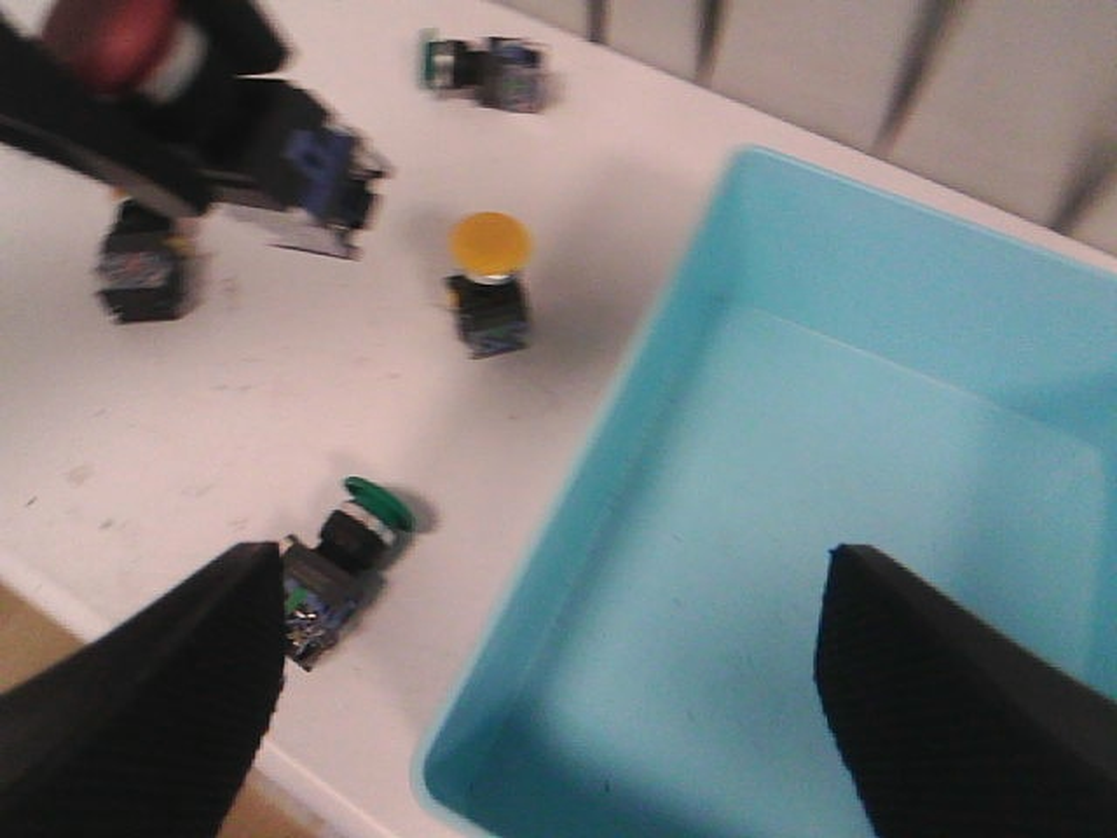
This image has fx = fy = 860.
> How wide does the hand have to open to take the yellow button? (Unit: centimetres)
About 3.7 cm.
> Estimate the distance from the camera to the yellow button. (Unit: centimetres)
About 41.1 cm.
